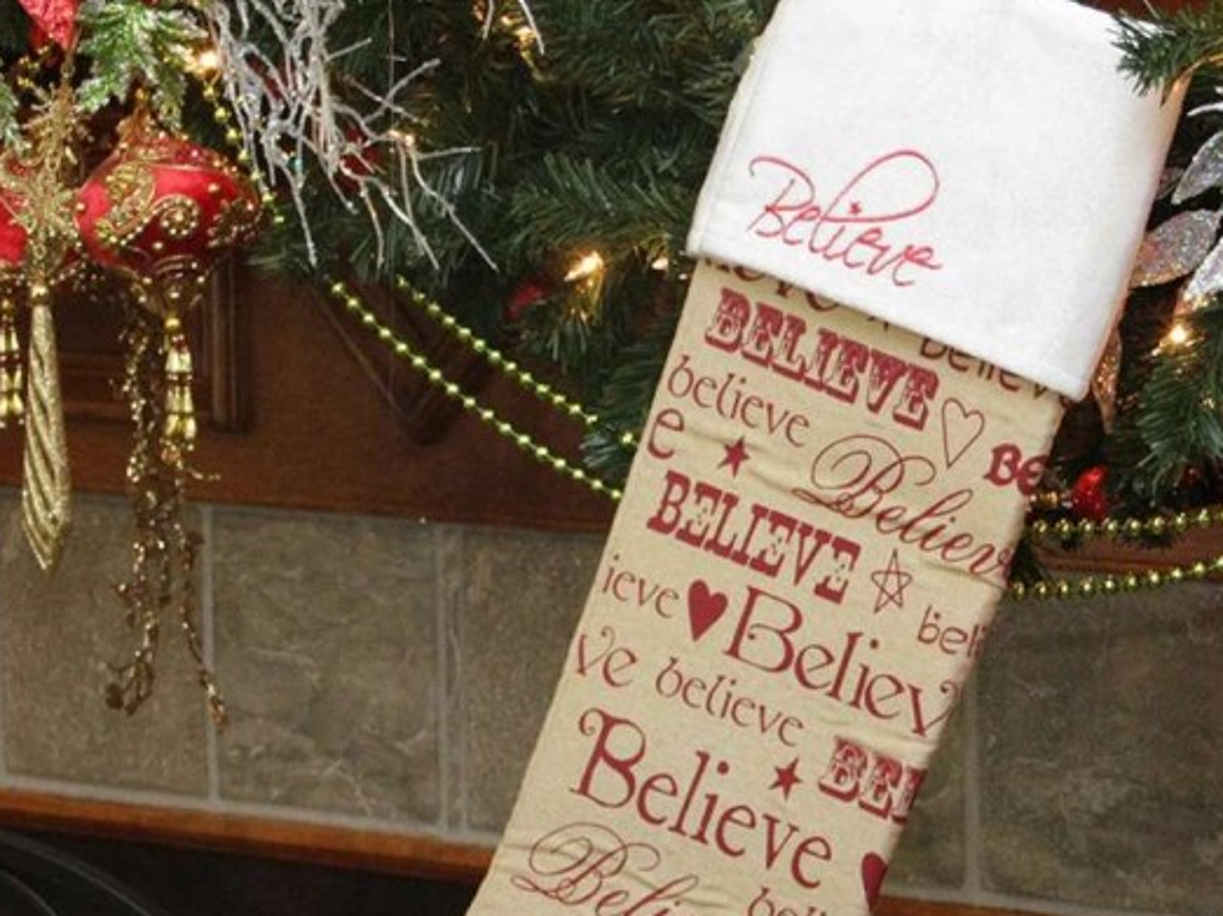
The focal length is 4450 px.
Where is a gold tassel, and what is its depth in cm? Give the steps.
Pixel: (45, 439)
Edge pixels: (41, 289), (48, 570)
Size in pixels = sqrt((48 - 41)**2 + (570 - 289)**2) = 281 px
True size ~ 10.2 cm
Depth = focal length * true size / size in pixels = 4450 * 10.2 / 281 = 161.5 cm
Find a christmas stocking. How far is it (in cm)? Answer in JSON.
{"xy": [776, 680], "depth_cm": 151.6}
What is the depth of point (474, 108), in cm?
157.6
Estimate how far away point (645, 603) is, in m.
1.533
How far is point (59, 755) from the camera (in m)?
1.913
